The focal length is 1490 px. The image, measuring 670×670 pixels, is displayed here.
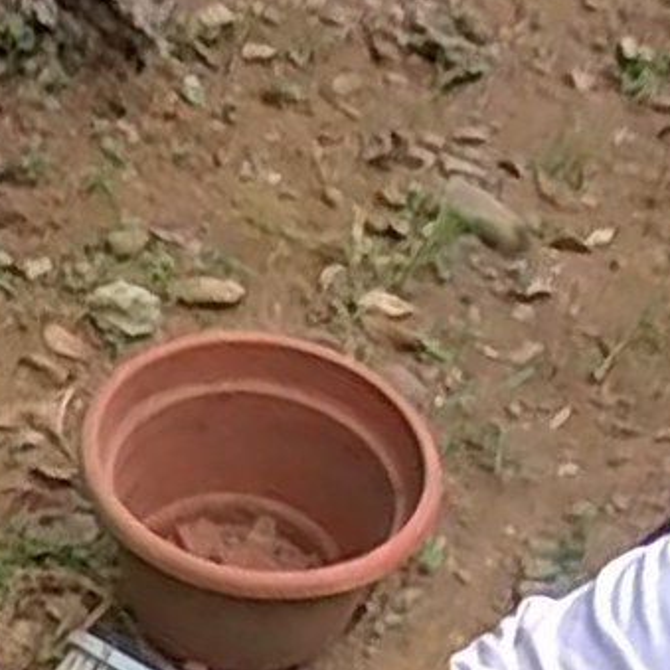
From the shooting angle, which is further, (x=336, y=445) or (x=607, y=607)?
(x=336, y=445)

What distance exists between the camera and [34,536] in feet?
2.983

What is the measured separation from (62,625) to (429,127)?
1.951 ft

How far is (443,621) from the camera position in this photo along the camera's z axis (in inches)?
36.14

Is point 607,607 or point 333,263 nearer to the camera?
point 607,607

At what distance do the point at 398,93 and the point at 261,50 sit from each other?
125 millimetres

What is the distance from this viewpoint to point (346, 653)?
0.887 m

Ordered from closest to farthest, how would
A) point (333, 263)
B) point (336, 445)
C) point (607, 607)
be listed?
point (607, 607) < point (336, 445) < point (333, 263)

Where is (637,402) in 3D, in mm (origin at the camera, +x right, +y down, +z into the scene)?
(212, 48, 1056)

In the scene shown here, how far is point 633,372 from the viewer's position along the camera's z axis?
1.089 metres

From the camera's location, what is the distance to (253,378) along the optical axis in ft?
2.951

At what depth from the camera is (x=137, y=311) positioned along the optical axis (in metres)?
1.059

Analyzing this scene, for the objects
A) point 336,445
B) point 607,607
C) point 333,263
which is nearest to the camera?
point 607,607

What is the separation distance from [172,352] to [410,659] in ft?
0.772

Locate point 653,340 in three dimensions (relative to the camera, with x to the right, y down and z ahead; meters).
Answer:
(0.234, 0.005, 1.115)

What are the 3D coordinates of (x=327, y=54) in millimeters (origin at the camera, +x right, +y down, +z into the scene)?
(-8, -244, 1336)

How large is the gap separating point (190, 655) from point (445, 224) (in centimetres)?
47.6

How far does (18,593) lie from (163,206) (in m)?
0.381

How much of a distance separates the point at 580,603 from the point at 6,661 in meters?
0.556

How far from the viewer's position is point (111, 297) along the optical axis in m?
1.052

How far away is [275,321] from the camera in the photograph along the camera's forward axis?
1.098m

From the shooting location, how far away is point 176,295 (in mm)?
1089
